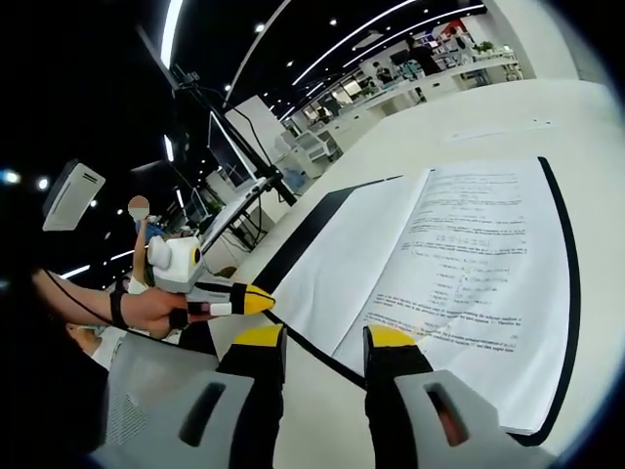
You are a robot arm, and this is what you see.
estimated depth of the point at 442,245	17.5 centimetres
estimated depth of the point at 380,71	405.0 centimetres
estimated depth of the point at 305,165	357.3 centimetres
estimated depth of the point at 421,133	45.4 centimetres
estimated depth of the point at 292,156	370.5 centimetres
